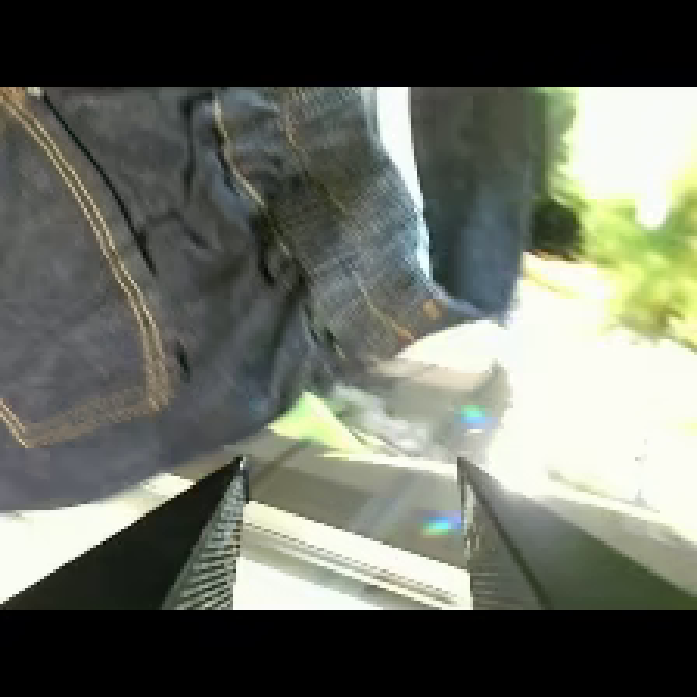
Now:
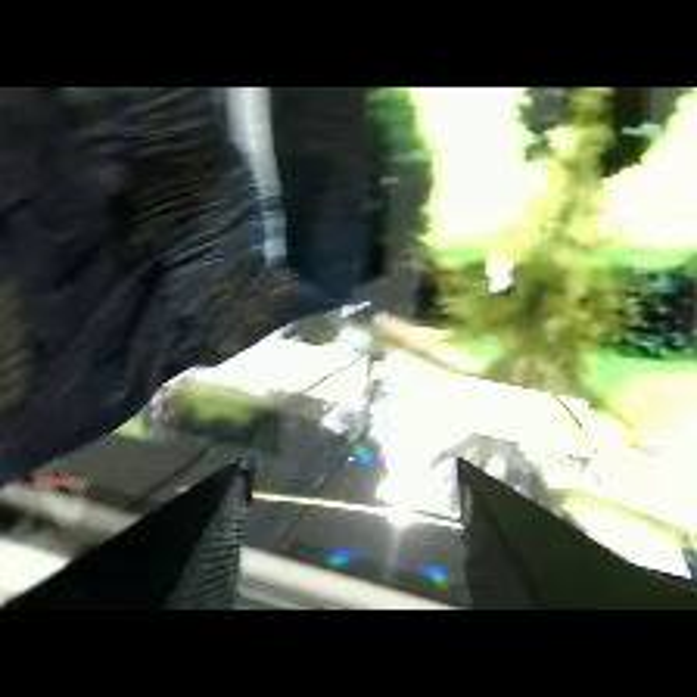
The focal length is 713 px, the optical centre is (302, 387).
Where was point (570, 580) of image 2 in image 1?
on the gripper
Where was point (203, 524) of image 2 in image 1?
on the gripper
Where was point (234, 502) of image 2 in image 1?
on the gripper
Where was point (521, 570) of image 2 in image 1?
on the gripper
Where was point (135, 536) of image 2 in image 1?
on the gripper
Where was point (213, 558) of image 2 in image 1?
on the gripper
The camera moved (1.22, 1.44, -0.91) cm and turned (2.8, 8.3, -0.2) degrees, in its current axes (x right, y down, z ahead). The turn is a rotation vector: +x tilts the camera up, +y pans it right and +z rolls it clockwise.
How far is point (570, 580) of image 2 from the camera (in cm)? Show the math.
Match in image 1: it moves with the camera, so can't triangulate
Estimated depth ≈ 11.2 cm
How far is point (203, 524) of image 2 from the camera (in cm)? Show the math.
Match in image 1: it moves with the camera, so can't triangulate
Estimated depth ≈ 13.4 cm
